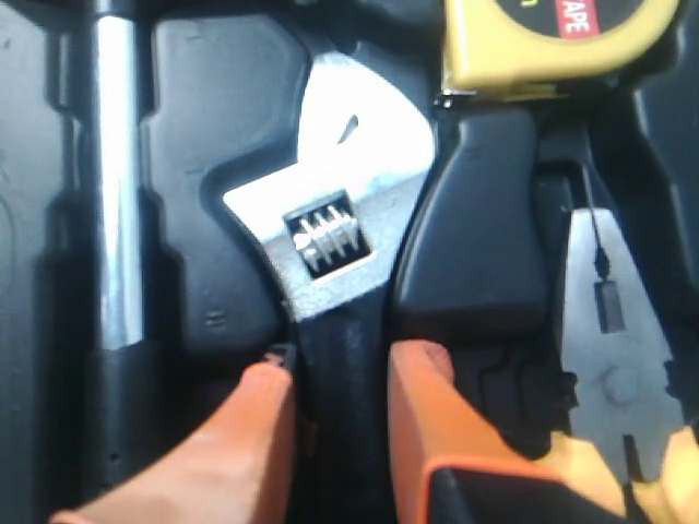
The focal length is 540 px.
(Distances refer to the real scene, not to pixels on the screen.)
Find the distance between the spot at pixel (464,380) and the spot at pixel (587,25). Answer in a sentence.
The actual distance between the spot at pixel (464,380) and the spot at pixel (587,25) is close to 9.1 centimetres.

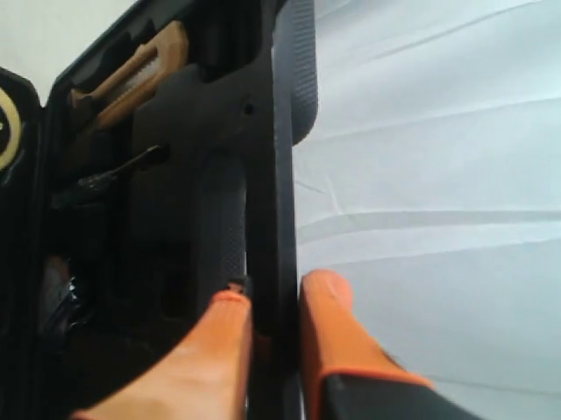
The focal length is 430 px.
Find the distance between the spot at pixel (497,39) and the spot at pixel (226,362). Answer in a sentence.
The actual distance between the spot at pixel (497,39) and the spot at pixel (226,362) is close to 48.4 centimetres.

